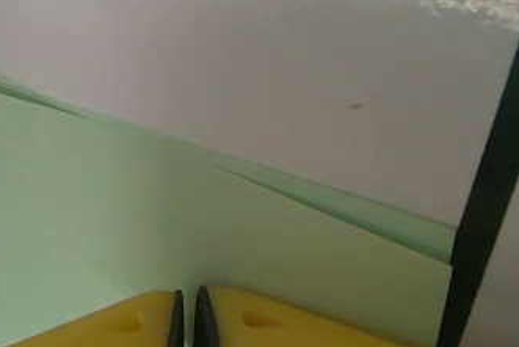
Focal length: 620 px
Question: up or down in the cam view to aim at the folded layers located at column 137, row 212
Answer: up

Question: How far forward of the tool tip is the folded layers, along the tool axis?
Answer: 1 cm

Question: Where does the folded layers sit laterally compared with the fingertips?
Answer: left: 1 cm

